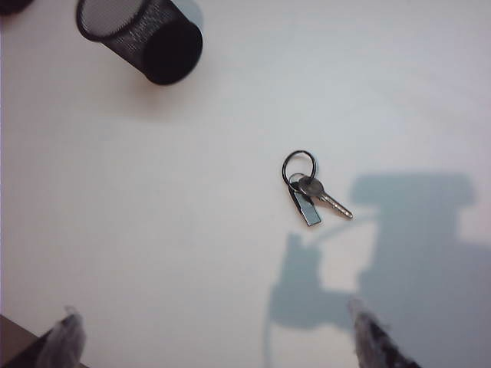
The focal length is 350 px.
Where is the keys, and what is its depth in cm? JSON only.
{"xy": [307, 188], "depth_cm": 30.8}
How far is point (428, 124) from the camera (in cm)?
28.7
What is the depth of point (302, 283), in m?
0.297
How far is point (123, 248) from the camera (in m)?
0.378
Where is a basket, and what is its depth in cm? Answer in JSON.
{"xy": [142, 34], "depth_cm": 33.4}
